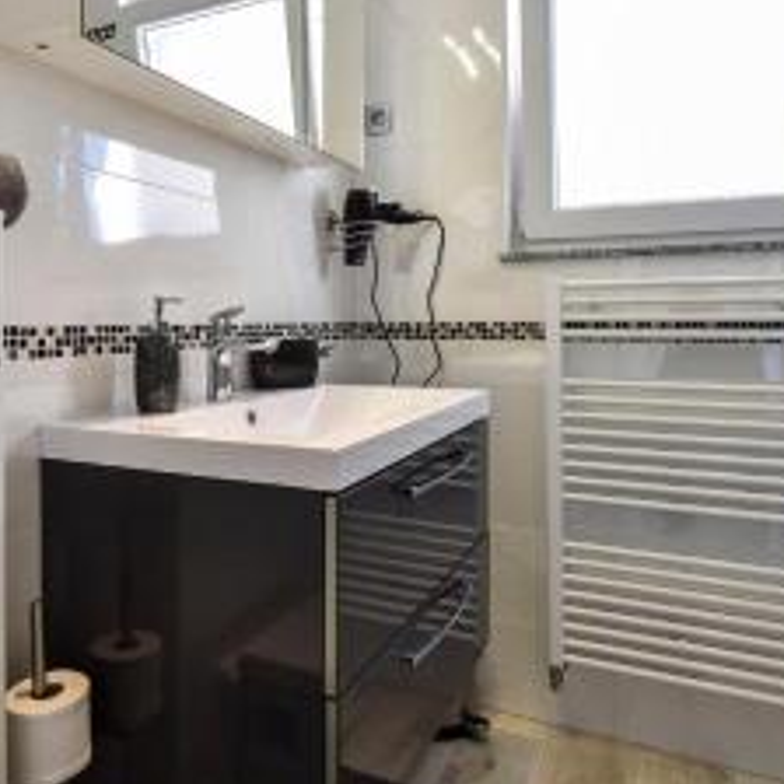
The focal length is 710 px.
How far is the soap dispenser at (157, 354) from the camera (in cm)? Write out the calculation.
Edges: (157, 295), (157, 414)
Actual span ≈ 21.0 cm
Span in pixels = 414 − 295 = 119 px
Distance = focal length × actual span ÷ span in pixels = 710 × 21.0 ÷ 119 = 125.3 cm
